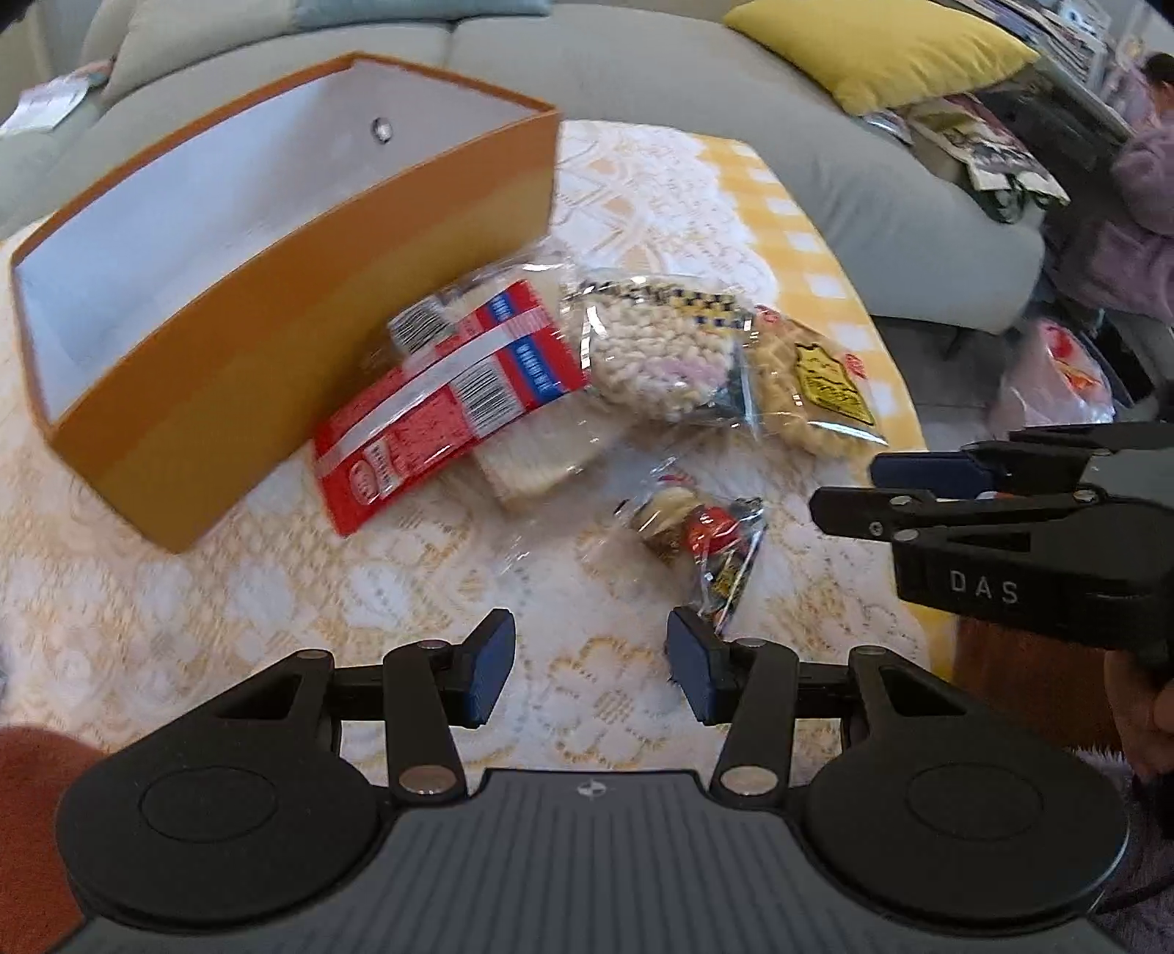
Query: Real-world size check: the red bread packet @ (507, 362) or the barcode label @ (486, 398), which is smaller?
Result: the barcode label
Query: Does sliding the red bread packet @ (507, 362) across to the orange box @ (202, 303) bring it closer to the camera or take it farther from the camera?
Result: closer
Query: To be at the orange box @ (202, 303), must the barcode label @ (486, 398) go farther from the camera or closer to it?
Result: closer
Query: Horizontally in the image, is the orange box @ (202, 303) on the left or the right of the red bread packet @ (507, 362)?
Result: left
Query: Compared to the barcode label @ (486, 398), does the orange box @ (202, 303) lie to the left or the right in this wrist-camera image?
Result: left
